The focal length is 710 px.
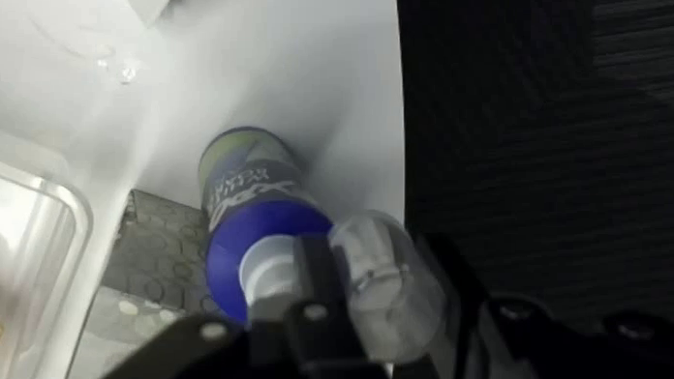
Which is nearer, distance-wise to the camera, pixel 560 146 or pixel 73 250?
pixel 73 250

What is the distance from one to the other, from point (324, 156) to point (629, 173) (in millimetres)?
1014

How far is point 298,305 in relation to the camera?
13.0cm

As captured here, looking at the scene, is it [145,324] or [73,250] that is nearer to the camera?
[145,324]

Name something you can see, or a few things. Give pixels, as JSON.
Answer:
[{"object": "small clear lid", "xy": [391, 292]}, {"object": "clear container", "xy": [64, 230]}]

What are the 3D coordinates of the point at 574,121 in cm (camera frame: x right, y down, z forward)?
(38.4, -11.1, 123.0)

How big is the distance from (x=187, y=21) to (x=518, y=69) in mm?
910

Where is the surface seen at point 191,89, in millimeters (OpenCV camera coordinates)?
(-77, -53, 367)

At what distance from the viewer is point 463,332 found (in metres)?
0.137

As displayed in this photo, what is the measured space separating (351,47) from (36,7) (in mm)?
162

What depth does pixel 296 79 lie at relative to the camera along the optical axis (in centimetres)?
37.9

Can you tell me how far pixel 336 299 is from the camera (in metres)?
0.134

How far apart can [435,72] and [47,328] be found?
877 mm

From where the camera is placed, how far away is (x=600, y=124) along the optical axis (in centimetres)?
124.2

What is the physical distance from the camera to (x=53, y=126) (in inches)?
14.01

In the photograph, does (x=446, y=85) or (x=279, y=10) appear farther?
(x=446, y=85)

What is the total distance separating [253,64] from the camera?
0.371m

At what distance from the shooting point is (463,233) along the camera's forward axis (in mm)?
1242
